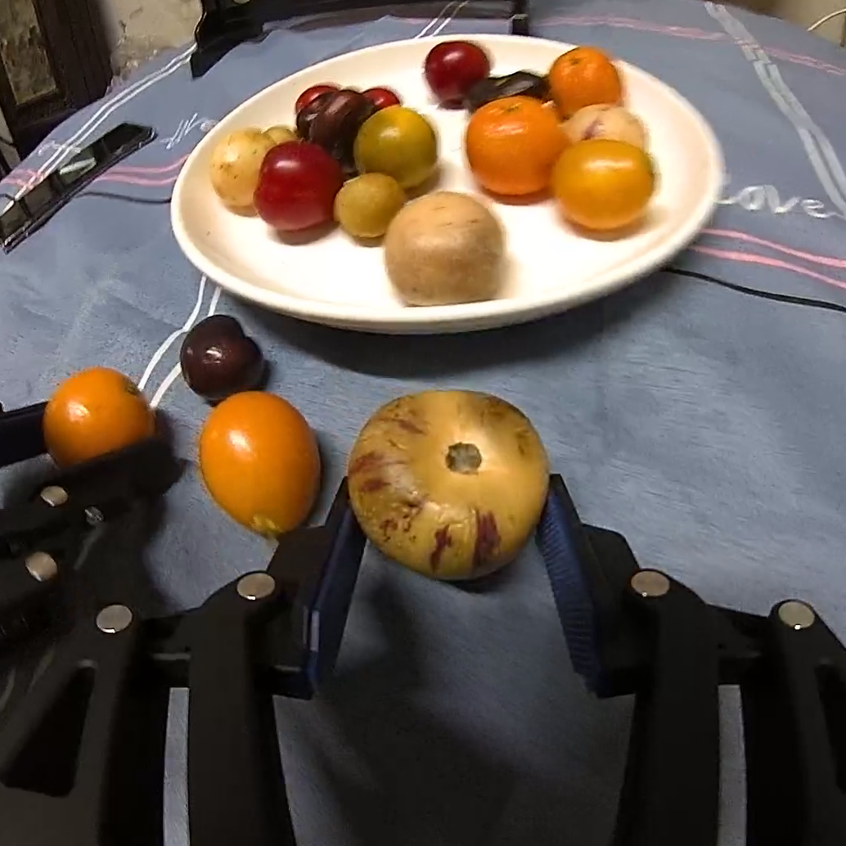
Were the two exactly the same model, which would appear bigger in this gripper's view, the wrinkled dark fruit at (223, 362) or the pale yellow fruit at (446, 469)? the pale yellow fruit
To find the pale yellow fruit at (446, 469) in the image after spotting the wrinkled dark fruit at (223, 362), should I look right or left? right
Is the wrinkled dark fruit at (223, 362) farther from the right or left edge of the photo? right
